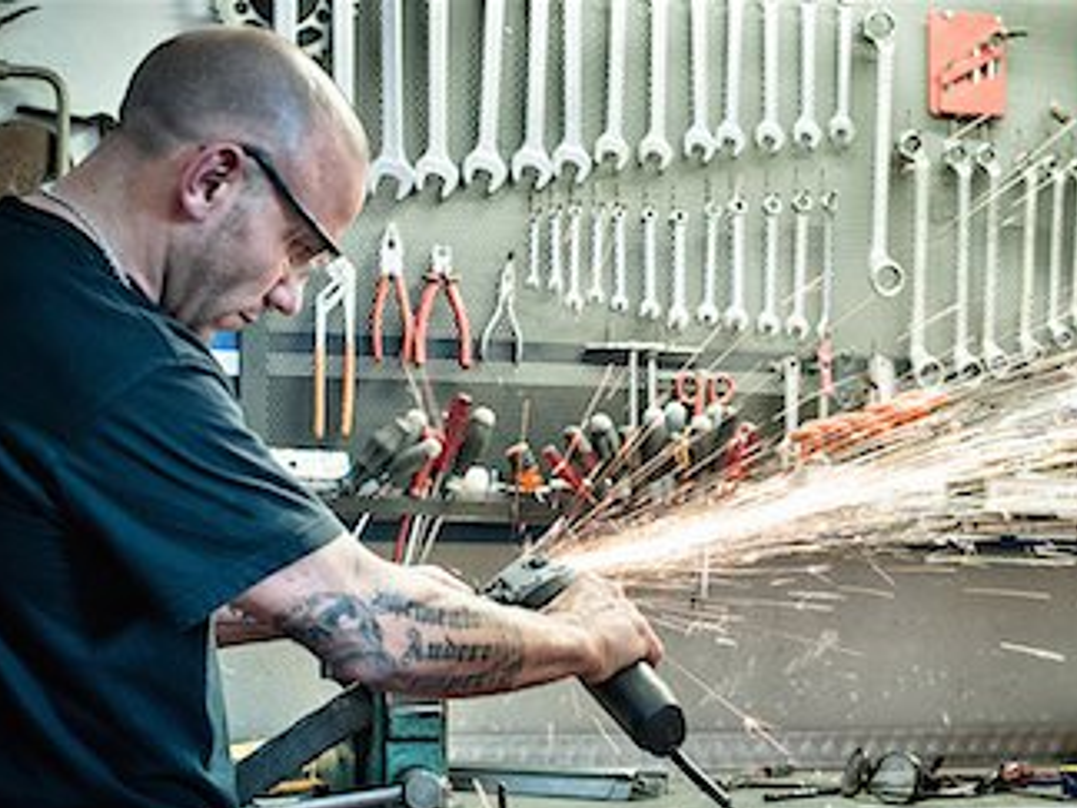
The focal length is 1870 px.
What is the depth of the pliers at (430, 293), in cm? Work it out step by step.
Opposite edges: (431, 249), (424, 364)
True span parallel to the image plane ≈ 23.3 cm
Apparent span = sqrt((431 - 424)^2 + (364 - 249)^2) = 115 px
Distance from the camera = focal length * true span / apparent span = 1870 * 23.3 / 115 = 378.9 cm
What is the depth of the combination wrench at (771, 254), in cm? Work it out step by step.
Opposite edges: (771, 193), (767, 334)
True span parallel to the image plane ≈ 30.5 cm
Apparent span = sqrt((771 - 767)^2 + (334 - 193)^2) = 141 px
Distance from the camera = focal length * true span / apparent span = 1870 * 30.5 / 141 = 404.5 cm
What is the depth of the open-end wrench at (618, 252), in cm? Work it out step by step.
Opposite edges: (619, 205), (618, 311)
True span parallel to the image plane ≈ 22.5 cm
Apparent span = sqrt((619 - 618)^2 + (311 - 205)^2) = 106 px
Distance from the camera = focal length * true span / apparent span = 1870 * 22.5 / 106 = 396.9 cm
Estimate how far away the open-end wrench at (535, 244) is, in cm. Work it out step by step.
Opposite edges: (536, 209), (533, 289)
True span parallel to the image plane ≈ 16.7 cm
Apparent span = sqrt((536 - 533)^2 + (289 - 209)^2) = 80 px
Distance from the camera = focal length * true span / apparent span = 1870 * 16.7 / 80 = 390.4 cm
